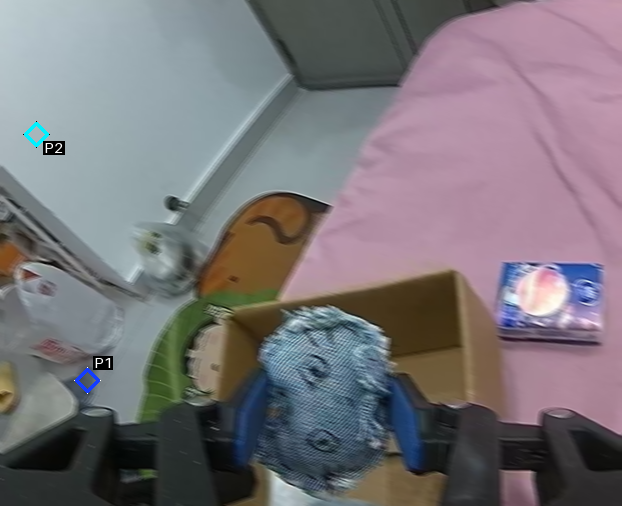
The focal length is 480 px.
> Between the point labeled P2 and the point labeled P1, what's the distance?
69.0cm.
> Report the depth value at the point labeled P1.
123.3cm.
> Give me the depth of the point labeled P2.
102.4cm.
